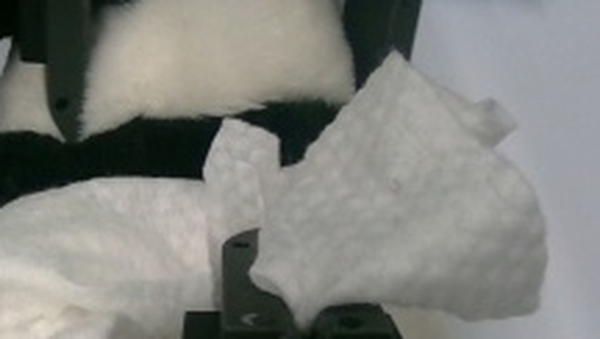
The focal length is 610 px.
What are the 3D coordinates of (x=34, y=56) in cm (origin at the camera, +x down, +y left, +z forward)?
(-2.4, 5.5, 12.2)

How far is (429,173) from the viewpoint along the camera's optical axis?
9.5 centimetres

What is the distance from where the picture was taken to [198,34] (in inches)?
5.73

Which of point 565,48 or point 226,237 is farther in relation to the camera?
point 565,48

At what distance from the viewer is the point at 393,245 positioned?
90 mm

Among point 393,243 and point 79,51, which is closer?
point 393,243

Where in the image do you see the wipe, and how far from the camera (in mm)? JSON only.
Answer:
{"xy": [381, 226], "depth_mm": 93}

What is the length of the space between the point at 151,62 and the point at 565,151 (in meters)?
0.220

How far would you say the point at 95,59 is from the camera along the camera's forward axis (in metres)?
0.130

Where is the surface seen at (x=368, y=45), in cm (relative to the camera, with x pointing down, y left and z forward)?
(-3.1, -1.7, 16.3)

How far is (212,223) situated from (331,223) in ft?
0.083

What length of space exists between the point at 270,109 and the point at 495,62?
200 millimetres

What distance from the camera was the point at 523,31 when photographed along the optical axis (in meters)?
0.333

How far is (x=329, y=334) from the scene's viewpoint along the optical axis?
7.5 cm

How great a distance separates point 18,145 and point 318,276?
3.30 inches

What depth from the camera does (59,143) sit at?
0.132 meters

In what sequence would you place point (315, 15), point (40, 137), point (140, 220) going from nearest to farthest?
point (140, 220), point (40, 137), point (315, 15)

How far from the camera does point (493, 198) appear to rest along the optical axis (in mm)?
90
